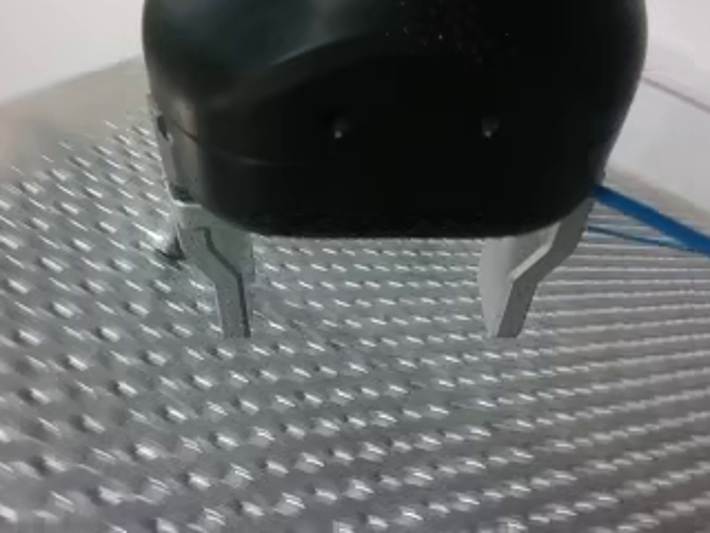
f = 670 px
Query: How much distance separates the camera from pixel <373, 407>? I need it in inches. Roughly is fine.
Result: Pixel <373, 407> sits about 11 inches away.
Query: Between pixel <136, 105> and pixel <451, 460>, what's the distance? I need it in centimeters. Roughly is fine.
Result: 29 centimeters or so.
